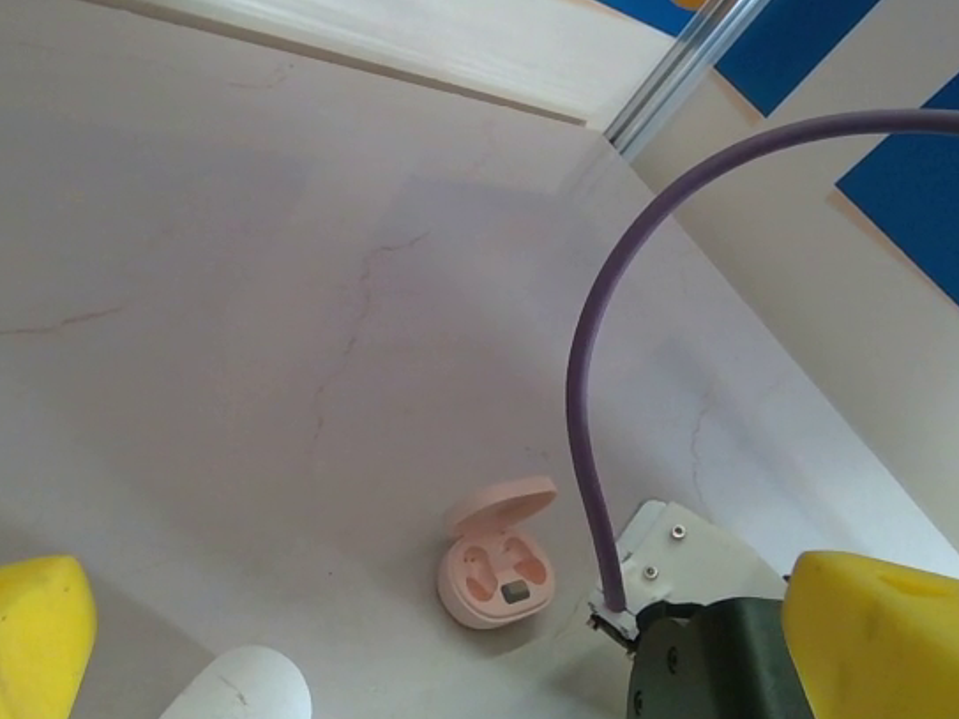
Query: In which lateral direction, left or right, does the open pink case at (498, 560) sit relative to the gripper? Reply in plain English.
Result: Horizontally, the open pink case at (498, 560) is offset from the gripper to the right.
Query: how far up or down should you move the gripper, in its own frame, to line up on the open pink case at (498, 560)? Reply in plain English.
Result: The up/down offset of the open pink case at (498, 560) from the tool axis, in the gripper frame, is 15.7 centimeters down.
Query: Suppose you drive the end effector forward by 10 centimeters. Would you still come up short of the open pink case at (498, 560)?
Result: Yes
